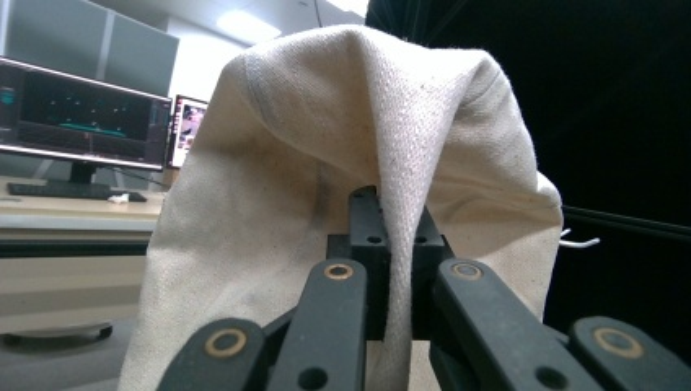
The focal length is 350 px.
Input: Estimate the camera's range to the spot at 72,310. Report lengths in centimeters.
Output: 122.2
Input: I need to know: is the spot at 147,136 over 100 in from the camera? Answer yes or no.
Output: No.
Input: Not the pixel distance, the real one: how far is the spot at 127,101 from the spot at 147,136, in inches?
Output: 6.4
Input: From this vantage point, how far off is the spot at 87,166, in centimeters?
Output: 153.3
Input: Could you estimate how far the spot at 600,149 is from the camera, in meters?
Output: 0.990
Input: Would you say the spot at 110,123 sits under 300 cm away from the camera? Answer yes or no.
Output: Yes.
